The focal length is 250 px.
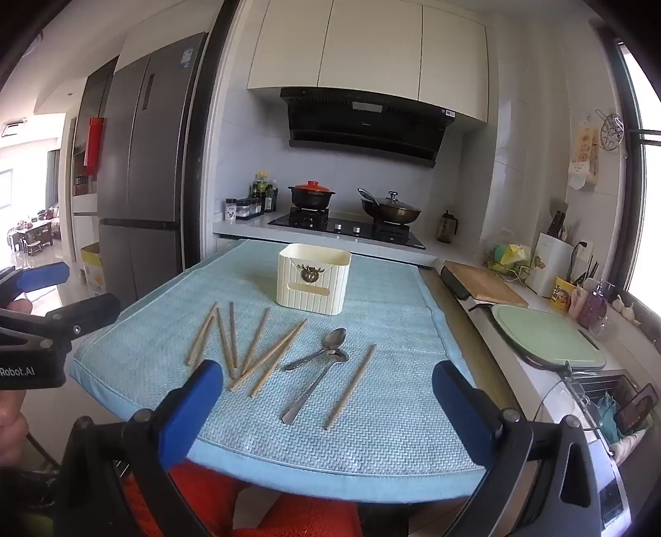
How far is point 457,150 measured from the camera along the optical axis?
51.33 inches

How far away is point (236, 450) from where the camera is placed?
0.258 m

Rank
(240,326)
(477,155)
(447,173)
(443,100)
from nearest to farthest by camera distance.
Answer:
(240,326)
(443,100)
(477,155)
(447,173)

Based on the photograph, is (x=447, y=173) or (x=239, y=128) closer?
(x=239, y=128)

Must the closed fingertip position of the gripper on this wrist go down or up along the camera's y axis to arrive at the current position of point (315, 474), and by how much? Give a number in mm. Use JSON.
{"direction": "down", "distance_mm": 193}

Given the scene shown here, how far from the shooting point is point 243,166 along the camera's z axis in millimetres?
1264

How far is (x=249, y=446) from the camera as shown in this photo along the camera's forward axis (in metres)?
0.265

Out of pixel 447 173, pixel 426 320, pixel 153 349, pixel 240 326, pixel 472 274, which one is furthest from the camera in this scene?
pixel 447 173

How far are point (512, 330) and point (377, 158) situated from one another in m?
1.312

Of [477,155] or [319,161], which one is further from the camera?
[319,161]

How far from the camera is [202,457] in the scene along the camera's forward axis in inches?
9.49

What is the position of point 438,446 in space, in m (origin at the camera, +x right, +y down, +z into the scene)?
(0.161, 0.230, 0.284)

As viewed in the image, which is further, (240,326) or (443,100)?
(443,100)

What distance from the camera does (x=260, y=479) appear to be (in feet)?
0.768

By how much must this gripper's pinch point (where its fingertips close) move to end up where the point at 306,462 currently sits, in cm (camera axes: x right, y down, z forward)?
(-2.6, 18.2, 12.8)

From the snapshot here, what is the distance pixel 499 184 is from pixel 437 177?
531 millimetres

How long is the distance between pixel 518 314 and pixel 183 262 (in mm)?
1389

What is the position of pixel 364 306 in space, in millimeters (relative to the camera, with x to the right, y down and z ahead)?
(99, 54, 660)

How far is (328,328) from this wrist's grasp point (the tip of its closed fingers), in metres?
0.421

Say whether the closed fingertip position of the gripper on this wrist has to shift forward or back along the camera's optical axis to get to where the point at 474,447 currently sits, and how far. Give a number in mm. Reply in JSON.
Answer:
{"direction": "back", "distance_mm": 64}

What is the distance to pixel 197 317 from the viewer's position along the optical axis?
0.508m

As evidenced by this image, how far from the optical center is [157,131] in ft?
2.937

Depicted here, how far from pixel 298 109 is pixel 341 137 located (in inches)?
11.79

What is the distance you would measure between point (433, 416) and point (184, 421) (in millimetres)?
380

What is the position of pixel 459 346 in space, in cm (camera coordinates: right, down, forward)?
(31.3, 14.3, 52.8)

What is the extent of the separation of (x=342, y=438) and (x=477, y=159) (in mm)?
1411

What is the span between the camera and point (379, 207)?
1.156 m
